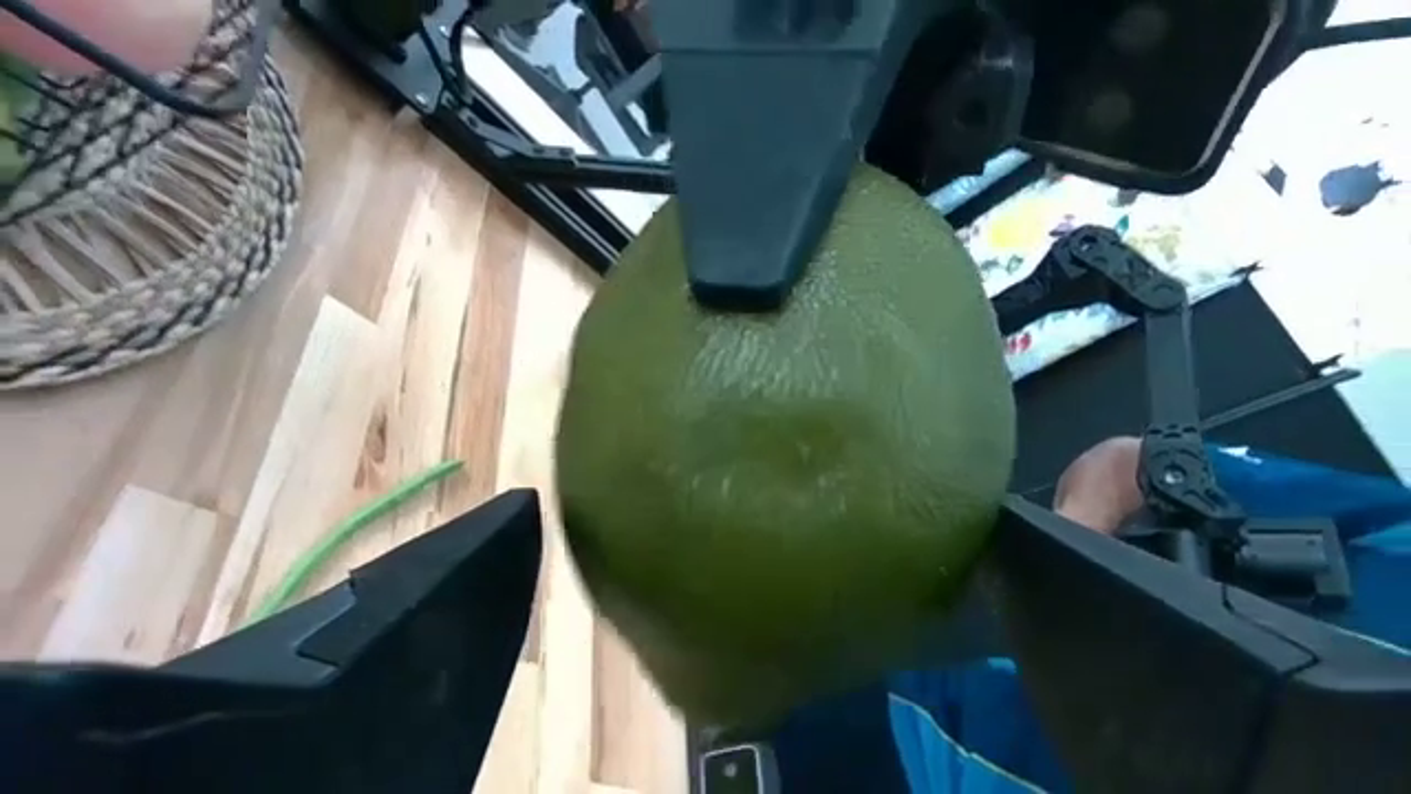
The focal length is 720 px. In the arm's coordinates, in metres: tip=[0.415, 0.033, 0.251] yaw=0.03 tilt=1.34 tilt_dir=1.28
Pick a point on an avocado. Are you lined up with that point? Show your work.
Avocado: at (783, 466)
Where the gripper would land if lowered straight down: (775, 527)
Gap right in the image ~ -0.023 m
Gap up in the image ~ -0.013 m (measured in the arm's xy plane; from this camera angle, the point appears above the landing spot)
Image right, in the arm's axes = (cos(yaw), sin(yaw)) = (cos(0.03), sin(0.03)) = (1.000, 0.030)
Image up, in the arm's axes = (-sin(yaw), cos(yaw)) = (-0.030, 1.000)
Move = gap right * image right + gap up * image up = -0.023 * (1.000, 0.030) + (-0.013) * (-0.030, 1.000) = (-0.023, -0.014) m
New position = tip + move = (0.415, 0.033) + (-0.023, -0.014) = (0.392, 0.019) m
Distance to move = sqrt((-0.023)**2 + (-0.014)**2) = 0.027 m
Lined up (within 0.02 m)? 0.027 >= 0.02, so no
